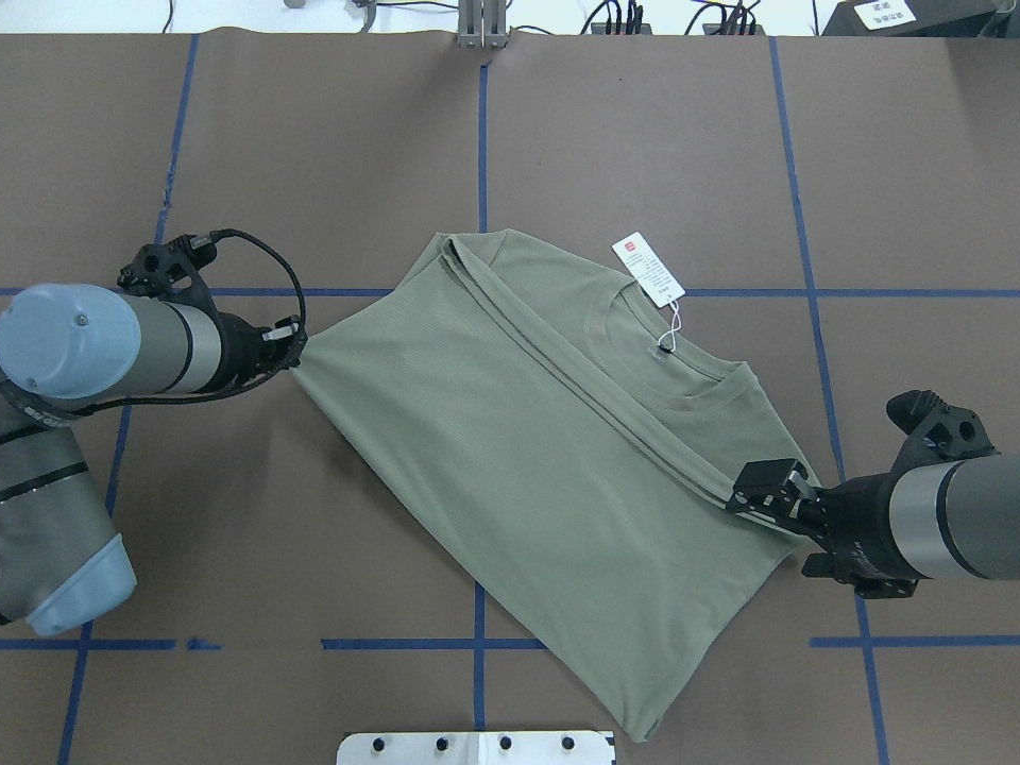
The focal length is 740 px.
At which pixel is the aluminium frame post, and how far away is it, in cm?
(481, 23), 99.1 cm
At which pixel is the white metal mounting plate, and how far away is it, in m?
(538, 747), 0.708 m
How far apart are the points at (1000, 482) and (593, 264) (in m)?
0.551
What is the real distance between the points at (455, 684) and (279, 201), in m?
0.612
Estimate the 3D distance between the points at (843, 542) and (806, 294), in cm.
44.6
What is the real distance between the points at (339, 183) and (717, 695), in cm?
73.5
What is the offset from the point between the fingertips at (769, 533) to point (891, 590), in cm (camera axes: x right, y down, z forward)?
6.6, 2.7, -8.2
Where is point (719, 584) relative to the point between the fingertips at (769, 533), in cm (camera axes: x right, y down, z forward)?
-1.8, 7.1, 9.2
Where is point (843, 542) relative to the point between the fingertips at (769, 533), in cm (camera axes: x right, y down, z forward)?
0.4, -2.1, -13.3
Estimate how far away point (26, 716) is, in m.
0.729
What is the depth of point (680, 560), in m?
0.770
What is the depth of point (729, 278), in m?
0.907
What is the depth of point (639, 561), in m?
0.761
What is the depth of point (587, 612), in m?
0.761
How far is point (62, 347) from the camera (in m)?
0.473
